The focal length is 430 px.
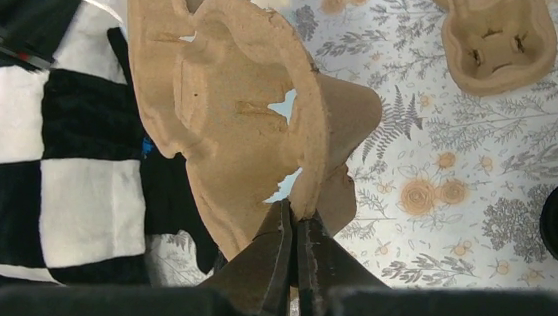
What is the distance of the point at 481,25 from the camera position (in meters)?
0.475

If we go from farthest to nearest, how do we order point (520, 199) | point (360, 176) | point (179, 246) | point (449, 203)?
point (179, 246) → point (360, 176) → point (449, 203) → point (520, 199)

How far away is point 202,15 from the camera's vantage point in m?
0.164

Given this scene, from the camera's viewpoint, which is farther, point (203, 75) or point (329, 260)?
point (203, 75)

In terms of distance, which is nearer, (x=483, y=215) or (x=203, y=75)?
(x=203, y=75)

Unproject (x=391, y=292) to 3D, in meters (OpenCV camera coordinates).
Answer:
(0.009, 0.010, 0.033)

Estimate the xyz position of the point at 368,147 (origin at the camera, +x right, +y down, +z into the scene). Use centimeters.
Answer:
(11.8, -1.4, 56.6)

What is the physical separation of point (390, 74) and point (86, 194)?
0.459 meters

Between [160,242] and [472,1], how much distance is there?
570mm

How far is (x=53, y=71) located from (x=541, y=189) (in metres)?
0.661

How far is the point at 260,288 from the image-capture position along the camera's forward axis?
0.077 m

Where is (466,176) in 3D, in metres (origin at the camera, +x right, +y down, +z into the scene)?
(0.220, 0.022, 0.497)

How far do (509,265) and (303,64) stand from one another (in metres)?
0.444

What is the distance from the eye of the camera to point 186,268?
0.679 m

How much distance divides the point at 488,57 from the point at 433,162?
0.447ft

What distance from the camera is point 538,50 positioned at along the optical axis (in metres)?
0.435

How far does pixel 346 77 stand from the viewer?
1.978 feet

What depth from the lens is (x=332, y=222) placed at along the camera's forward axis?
0.164 meters

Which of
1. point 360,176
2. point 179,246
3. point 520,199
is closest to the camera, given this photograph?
point 520,199

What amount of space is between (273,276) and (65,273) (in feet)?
2.015

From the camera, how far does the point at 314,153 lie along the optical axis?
0.116 metres

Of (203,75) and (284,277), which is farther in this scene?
(203,75)

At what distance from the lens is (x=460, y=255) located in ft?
1.590
